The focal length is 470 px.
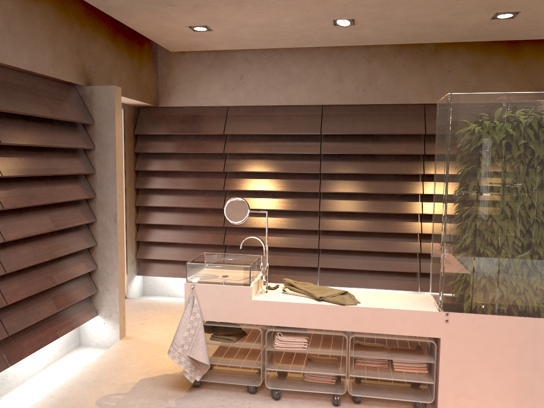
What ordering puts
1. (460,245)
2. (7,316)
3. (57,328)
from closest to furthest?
1. (460,245)
2. (7,316)
3. (57,328)

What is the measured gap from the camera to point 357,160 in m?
4.62

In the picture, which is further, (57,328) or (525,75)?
(525,75)

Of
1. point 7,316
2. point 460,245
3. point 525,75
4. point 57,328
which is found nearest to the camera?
point 460,245

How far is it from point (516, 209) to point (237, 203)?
65.6 inches

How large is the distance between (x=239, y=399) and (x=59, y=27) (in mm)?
2786

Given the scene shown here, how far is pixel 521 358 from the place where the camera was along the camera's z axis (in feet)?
8.45

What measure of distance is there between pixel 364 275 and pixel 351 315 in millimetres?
2033

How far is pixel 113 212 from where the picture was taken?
3.68 meters

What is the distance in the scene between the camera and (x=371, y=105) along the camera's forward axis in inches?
183

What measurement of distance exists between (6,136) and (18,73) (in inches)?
20.4

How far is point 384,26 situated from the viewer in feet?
12.2

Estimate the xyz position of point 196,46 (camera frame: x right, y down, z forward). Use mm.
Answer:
(-707, -1472, 4402)

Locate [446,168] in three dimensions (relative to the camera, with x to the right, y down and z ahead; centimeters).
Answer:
(95, -19, 256)

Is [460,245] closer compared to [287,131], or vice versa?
[460,245]

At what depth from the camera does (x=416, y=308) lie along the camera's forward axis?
2.68 metres

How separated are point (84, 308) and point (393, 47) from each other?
11.7ft

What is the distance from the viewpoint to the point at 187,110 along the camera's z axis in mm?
4973

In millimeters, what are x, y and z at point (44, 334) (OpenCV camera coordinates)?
(-1528, 881, 3169)

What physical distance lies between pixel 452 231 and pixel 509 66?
8.30 ft

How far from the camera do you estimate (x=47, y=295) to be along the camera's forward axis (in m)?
3.23

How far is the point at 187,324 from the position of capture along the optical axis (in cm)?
284

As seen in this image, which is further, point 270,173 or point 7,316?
point 270,173
